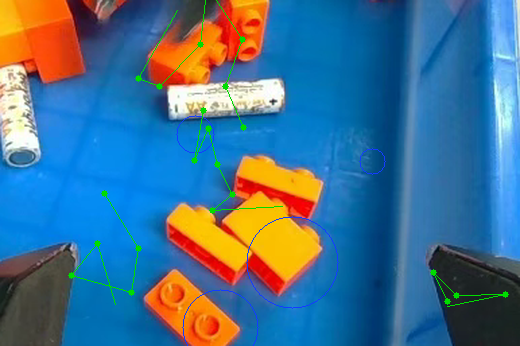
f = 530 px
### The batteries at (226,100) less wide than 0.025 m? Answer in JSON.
{"answer": true}

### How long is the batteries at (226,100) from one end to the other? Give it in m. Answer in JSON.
{"answer_m": 0.045}

